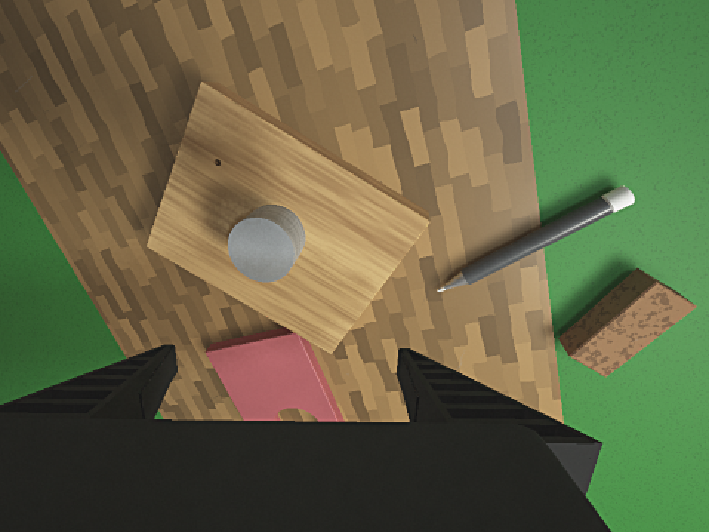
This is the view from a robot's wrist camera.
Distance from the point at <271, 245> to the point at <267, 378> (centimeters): 12.8
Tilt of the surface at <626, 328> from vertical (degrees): 90
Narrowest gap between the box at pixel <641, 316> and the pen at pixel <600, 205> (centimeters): 4.0
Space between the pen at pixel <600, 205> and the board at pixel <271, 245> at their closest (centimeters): 3.2
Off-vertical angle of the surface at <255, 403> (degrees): 90
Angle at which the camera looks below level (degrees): 64
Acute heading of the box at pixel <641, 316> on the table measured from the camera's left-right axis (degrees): 60
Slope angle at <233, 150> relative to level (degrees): 0
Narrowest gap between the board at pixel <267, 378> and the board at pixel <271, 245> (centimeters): 0.4
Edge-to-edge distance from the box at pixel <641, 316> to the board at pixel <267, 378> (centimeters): 15.8
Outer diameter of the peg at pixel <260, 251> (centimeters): 3.7
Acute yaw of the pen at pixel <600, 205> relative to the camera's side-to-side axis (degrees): 35
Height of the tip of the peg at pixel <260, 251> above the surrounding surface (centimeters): 2.5
